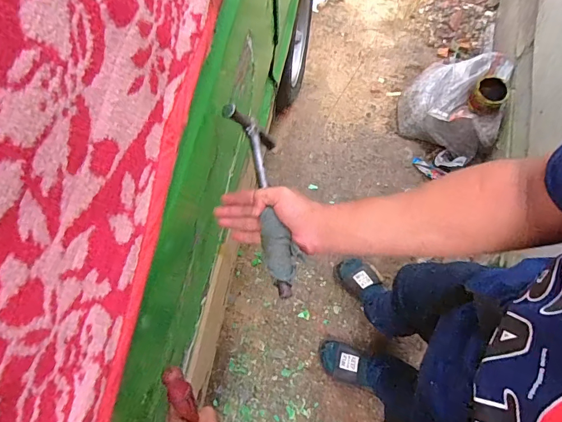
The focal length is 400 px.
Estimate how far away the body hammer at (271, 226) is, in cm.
49.3
